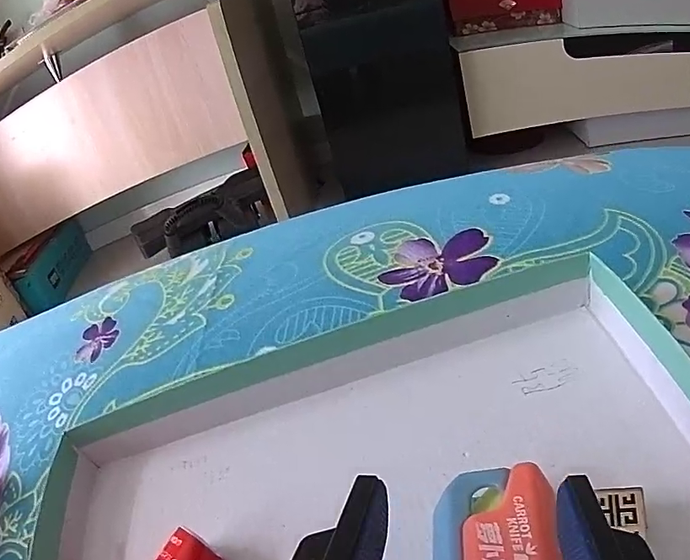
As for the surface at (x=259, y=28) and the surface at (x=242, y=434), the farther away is the surface at (x=259, y=28).
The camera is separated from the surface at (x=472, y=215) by 32 cm.
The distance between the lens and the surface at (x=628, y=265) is 24 cm.
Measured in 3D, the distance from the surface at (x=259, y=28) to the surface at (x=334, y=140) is 33 cm.
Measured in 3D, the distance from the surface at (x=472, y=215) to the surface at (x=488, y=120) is 100 cm.
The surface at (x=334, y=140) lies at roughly 122 cm from the camera.
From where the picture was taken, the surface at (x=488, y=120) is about 121 cm away.
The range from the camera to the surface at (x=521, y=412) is 20 cm.
